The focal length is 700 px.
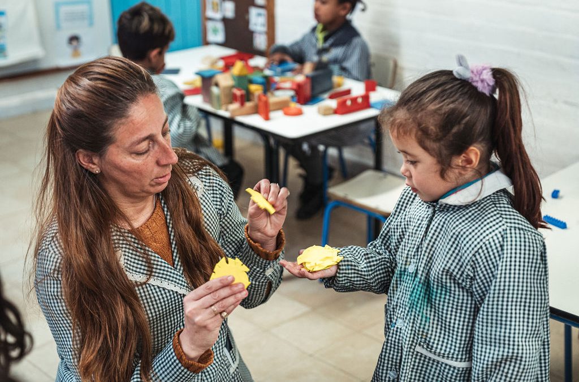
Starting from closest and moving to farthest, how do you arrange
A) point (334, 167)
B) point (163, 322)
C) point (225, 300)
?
point (225, 300) < point (163, 322) < point (334, 167)

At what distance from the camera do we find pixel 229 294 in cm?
143

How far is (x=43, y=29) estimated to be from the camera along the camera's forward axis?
611cm

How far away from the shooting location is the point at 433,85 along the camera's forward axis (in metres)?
1.50

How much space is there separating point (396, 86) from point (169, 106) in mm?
1788

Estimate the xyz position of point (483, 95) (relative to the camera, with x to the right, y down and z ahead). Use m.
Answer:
(0.41, -0.20, 1.47)

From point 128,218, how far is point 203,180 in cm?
23

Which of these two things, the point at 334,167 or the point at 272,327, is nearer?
the point at 272,327

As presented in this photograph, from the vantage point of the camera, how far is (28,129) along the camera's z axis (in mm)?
5898

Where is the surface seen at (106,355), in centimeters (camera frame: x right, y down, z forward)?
(-42, 37, 159)

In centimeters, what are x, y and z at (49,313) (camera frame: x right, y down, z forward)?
(-56, 29, 163)

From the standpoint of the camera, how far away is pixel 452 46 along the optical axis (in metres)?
4.25

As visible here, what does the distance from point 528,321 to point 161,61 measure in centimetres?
266

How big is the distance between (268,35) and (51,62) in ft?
7.27

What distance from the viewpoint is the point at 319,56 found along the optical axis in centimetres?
444

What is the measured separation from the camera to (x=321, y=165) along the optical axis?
4.51 metres

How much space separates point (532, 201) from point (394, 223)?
339 millimetres

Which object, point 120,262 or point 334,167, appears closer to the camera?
point 120,262

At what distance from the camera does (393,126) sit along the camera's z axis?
5.03 ft

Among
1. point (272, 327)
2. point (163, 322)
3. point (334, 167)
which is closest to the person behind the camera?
point (163, 322)

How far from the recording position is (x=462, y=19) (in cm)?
415

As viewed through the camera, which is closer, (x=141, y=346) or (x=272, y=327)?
(x=141, y=346)

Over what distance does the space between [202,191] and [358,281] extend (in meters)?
0.47
